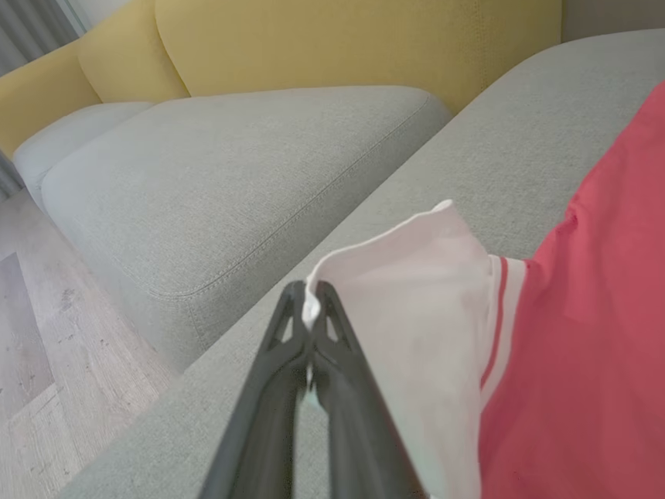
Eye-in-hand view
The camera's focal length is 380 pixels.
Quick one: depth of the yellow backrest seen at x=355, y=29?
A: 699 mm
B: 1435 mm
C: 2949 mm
A
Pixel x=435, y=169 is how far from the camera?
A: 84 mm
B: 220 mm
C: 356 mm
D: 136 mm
C
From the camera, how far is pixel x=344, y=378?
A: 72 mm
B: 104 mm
A
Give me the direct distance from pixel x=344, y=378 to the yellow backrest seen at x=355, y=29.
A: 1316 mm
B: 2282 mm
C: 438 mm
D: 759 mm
D
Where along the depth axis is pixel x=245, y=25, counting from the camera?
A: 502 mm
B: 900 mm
B
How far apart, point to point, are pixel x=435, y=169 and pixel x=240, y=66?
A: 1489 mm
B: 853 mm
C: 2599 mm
B
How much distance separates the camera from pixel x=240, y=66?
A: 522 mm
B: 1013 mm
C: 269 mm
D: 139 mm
B
